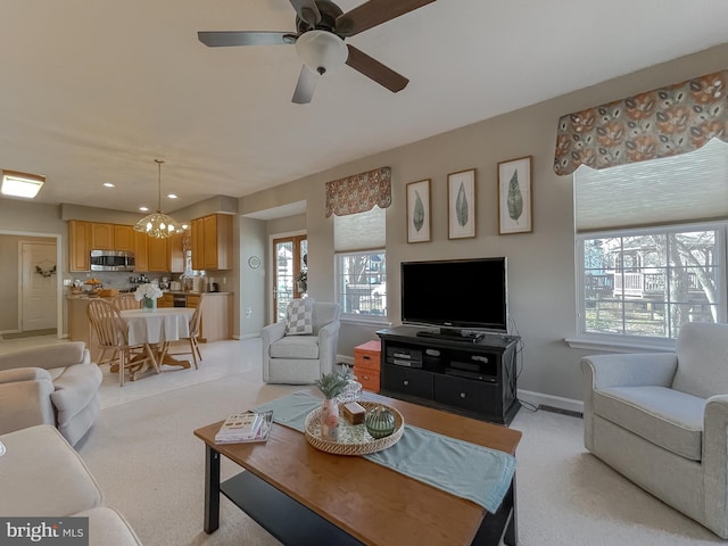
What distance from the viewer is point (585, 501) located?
166 cm

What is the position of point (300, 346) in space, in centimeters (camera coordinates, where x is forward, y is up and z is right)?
(339, -76, -65)

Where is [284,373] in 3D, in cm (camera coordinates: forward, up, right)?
(340, -105, -82)

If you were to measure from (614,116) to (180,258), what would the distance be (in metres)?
7.81

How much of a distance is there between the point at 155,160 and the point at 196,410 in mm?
3134

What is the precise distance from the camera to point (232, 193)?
5.90 m

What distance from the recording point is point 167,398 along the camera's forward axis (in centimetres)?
312

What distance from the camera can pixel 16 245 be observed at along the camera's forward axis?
23.1ft

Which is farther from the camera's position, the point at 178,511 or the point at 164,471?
the point at 164,471

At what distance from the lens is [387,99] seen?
2.79 m

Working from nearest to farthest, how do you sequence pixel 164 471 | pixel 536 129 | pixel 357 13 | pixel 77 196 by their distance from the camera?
pixel 357 13 < pixel 164 471 < pixel 536 129 < pixel 77 196

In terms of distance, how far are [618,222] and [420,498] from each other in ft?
8.61

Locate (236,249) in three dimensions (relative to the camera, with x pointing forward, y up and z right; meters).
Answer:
(6.21, 0.44, -2.43)

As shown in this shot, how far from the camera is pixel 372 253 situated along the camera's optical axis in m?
4.16

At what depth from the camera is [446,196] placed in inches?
135

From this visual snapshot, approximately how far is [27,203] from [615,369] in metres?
8.90

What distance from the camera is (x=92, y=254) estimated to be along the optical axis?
21.5 feet

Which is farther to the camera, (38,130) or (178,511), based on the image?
(38,130)

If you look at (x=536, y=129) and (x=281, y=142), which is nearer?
(x=536, y=129)

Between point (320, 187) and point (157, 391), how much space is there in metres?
3.14

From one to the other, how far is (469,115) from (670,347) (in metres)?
2.48

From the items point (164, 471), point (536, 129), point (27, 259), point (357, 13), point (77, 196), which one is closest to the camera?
point (357, 13)

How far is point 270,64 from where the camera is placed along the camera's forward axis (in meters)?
2.28
